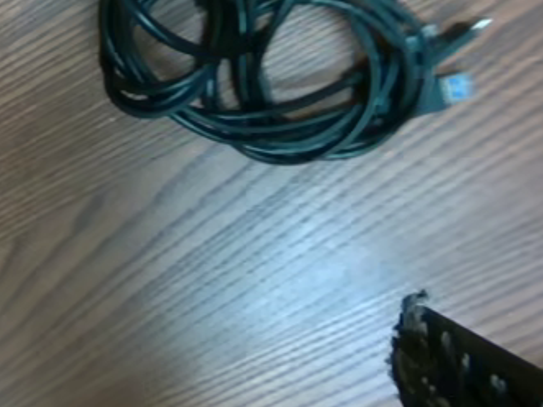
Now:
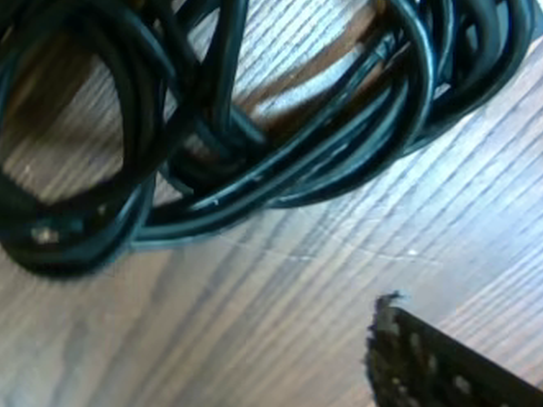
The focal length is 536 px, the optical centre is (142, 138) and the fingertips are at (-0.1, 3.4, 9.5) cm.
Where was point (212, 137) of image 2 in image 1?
[245, 77]
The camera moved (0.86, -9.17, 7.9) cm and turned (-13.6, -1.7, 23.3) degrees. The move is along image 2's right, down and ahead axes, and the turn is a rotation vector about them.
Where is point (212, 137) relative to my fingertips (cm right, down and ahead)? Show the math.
Match in image 1: (245, 77)
Lens distortion: small
Corrected for the turn = (245, 77) rotated by (13.6, 1.7, -23.3) degrees = (207, -98)
Parallax in y = -98 - 137 = -235 px
Pixels from centre = -98 - 138 = -236 px
Depth = (focal length * move down - pixels from centre * move ahead) / parallax = (536 * (-9.17) - (-236) * 7.9) / (-235) = (-4915.12 - (-1864.4)) / (-235) = -3050.72 / (-235) = 13.0 cm
Right of the camera = (x - centre x) * depth / focal length = (212 - 142) * 13.0 / 536 = 1.7 cm
Down from the camera = (y - centre y) * depth / focal length = (137 - 138) * 13.0 / 536 = 0.0 cm
Offset = (right, down, depth) - fingertips = (1.7, 0.0, 13.0) - (-0.1, 3.4, 9.5) = (1.8, -3.4, 3.5) cm
Between the fingers? no
